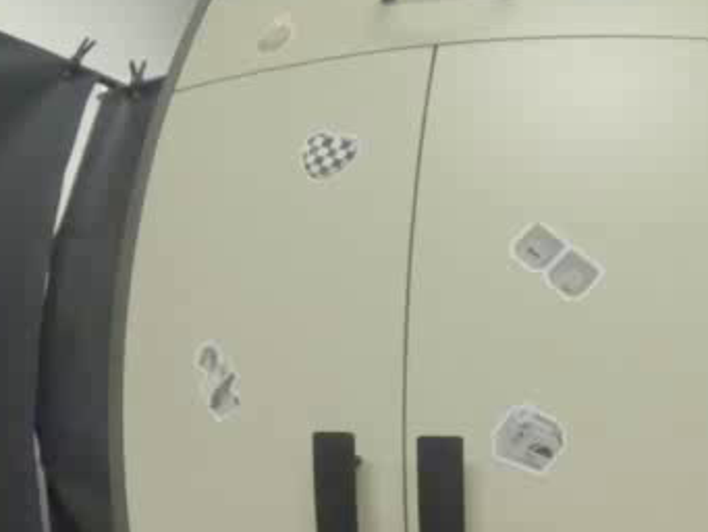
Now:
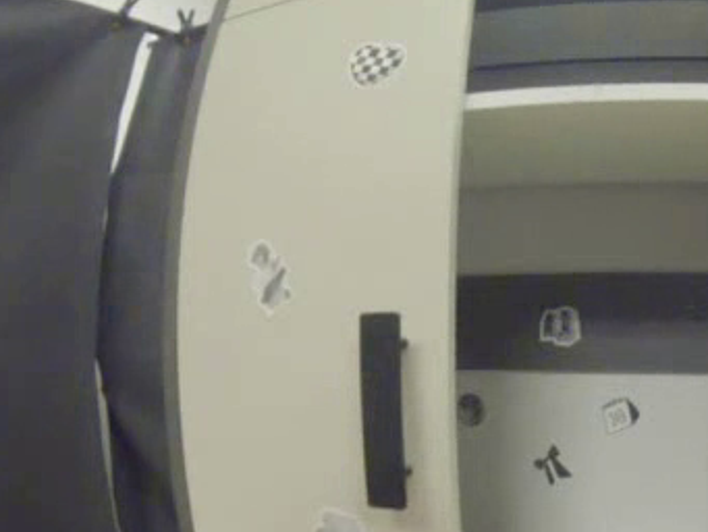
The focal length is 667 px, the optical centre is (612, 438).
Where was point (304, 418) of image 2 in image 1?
[255, 527]
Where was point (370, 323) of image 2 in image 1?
[323, 441]
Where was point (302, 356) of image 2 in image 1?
[250, 459]
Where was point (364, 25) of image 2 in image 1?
[319, 111]
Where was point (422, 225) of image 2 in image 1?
[373, 333]
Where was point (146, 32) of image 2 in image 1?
[96, 82]
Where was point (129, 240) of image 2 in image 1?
[71, 305]
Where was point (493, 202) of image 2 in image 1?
hidden
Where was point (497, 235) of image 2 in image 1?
hidden
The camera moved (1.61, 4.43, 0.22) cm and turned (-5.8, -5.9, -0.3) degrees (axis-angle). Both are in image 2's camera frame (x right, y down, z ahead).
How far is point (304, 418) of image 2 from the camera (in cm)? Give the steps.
In image 1: (255, 527)
Lens distortion: too large to triangulate
Estimated depth ~ 46.7 cm
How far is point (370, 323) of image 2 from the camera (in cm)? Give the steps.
In image 1: (323, 441)
Lens distortion: too large to triangulate
Estimated depth ~ 41.3 cm
